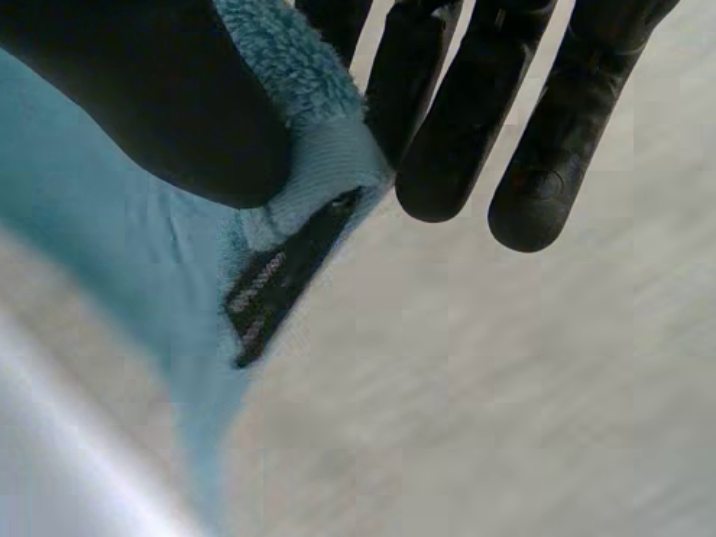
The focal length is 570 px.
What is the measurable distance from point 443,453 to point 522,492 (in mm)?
91

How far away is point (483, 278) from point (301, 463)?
277mm

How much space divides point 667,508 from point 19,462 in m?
0.64

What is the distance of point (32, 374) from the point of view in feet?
2.07

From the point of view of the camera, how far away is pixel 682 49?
621mm

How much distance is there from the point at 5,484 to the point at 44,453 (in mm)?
65

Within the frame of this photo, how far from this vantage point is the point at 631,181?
2.037ft

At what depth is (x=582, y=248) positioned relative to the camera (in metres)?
0.62

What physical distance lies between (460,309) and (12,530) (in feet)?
1.50

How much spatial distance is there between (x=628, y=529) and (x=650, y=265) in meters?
0.27

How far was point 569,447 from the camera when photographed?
1.992 ft

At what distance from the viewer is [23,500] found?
0.52 meters

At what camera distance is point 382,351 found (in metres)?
0.62

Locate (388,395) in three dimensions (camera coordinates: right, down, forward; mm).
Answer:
(32, 135, 616)

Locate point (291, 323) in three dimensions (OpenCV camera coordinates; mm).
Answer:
(-72, 59, 624)

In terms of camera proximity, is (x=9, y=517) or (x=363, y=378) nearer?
(x=9, y=517)

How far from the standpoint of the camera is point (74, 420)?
0.62m

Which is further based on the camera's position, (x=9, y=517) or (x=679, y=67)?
(x=679, y=67)

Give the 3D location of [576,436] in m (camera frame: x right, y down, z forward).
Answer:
(0.228, 0.175, 0.608)

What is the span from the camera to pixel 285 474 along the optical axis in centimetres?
61.5
